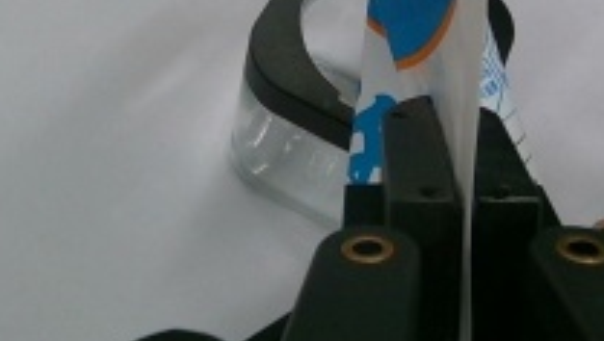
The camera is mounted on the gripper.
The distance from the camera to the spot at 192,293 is 23.0cm.
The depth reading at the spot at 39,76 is 25.2cm.
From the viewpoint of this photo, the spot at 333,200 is 24.5cm away.
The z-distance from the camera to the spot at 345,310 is 6.4cm.
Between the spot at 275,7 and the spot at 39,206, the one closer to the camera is the spot at 275,7.
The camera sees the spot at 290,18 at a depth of 18.4cm.
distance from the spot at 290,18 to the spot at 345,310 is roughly 13.4cm
